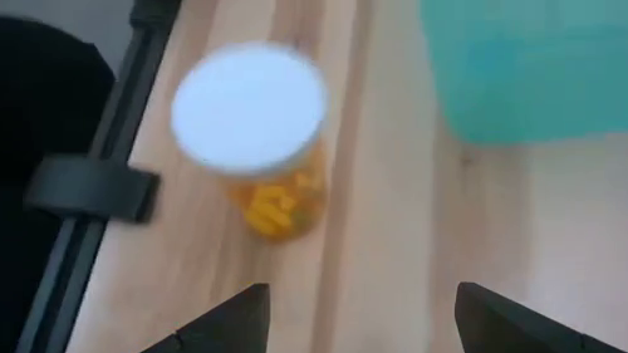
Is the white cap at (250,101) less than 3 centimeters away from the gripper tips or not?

Nope.

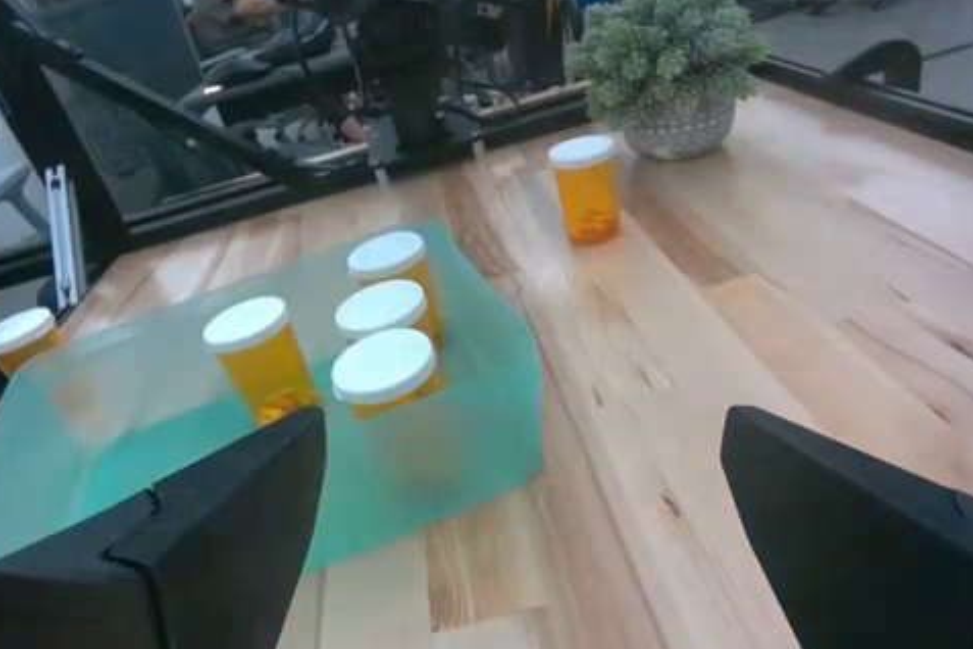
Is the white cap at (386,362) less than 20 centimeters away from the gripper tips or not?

Yep.

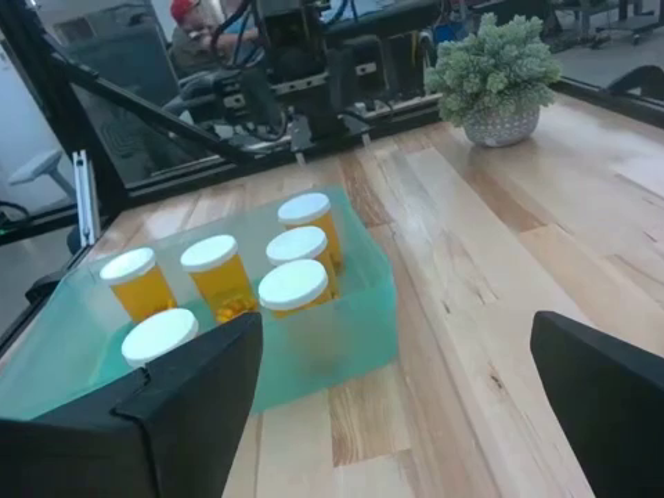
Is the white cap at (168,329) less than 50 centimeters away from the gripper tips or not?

Yep.

